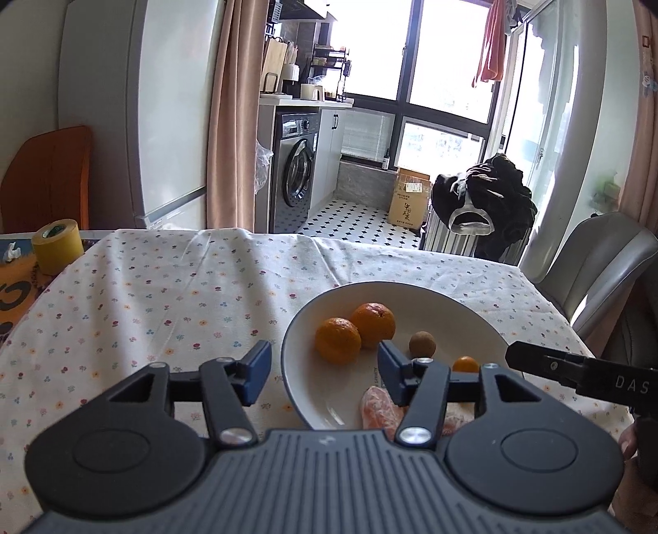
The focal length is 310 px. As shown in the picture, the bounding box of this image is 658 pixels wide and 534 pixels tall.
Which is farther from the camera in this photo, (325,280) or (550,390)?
(325,280)

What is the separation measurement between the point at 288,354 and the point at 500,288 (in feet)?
1.127

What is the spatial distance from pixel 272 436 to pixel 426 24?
9.458ft

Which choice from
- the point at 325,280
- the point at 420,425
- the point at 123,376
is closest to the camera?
the point at 420,425

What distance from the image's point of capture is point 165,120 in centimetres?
73.7

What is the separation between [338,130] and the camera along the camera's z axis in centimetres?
229.3

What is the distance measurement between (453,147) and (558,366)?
268.8 centimetres

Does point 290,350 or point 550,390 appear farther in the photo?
point 550,390

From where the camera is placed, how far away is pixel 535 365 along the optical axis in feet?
0.483

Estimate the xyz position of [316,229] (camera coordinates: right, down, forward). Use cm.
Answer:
(-6.4, -31.6, 213.5)

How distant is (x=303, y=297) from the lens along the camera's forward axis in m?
0.326

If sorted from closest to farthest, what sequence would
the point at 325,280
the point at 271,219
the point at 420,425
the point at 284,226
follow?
the point at 420,425 → the point at 325,280 → the point at 271,219 → the point at 284,226

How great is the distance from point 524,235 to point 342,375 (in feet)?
3.533

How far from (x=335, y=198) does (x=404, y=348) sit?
2.588 meters

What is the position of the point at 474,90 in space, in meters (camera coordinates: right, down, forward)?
(1.227, -1.518, 1.978)

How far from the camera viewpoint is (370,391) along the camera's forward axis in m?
0.204

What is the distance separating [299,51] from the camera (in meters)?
2.167

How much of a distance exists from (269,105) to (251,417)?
143.7 centimetres

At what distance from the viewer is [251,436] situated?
0.060m

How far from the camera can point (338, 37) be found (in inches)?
84.21

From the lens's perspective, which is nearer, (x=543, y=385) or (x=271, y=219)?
(x=543, y=385)

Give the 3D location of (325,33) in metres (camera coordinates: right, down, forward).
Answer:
(-0.001, -2.160, 2.120)

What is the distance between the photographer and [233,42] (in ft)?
2.660
